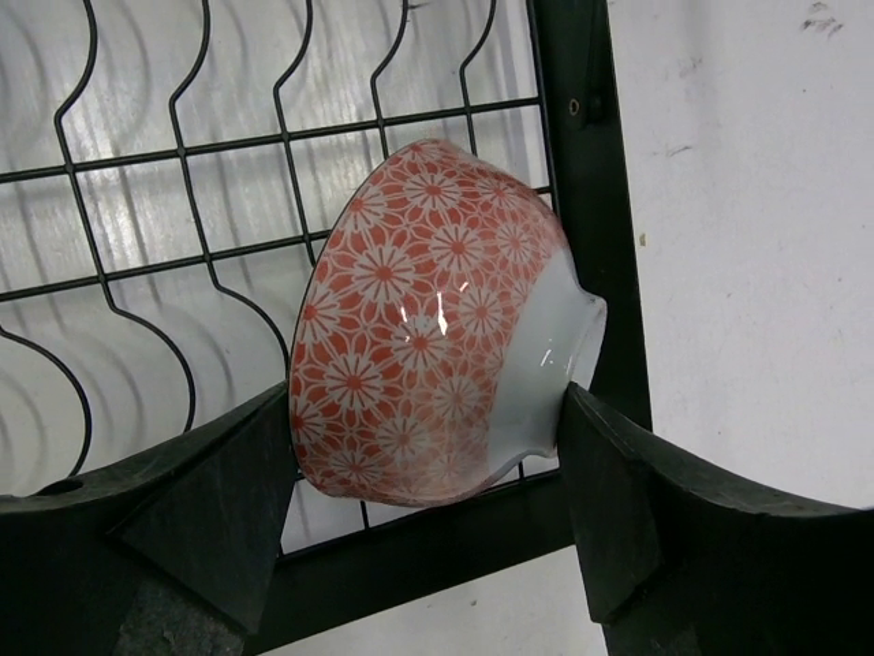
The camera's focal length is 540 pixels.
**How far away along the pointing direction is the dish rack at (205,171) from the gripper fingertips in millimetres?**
approx. 99 millimeters

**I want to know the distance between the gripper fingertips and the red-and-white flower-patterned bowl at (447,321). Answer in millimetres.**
approx. 34 millimeters

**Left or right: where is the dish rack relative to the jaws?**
left

